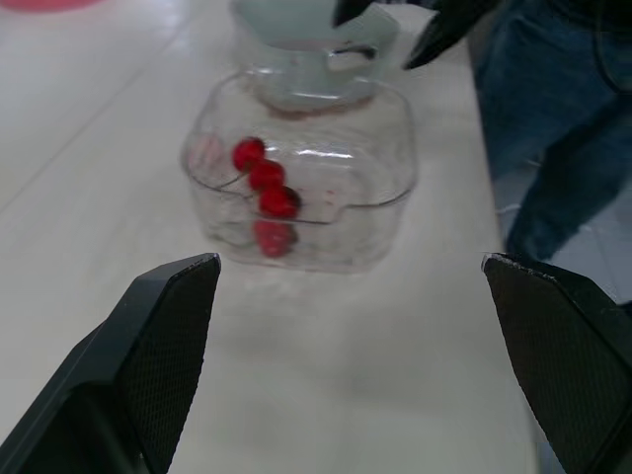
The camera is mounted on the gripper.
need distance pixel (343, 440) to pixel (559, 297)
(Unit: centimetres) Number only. 16.4
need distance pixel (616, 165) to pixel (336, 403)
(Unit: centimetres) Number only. 81.3
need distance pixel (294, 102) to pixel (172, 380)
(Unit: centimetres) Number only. 36.1
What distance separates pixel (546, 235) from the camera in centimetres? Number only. 96.8
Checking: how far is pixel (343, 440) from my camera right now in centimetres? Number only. 20.1
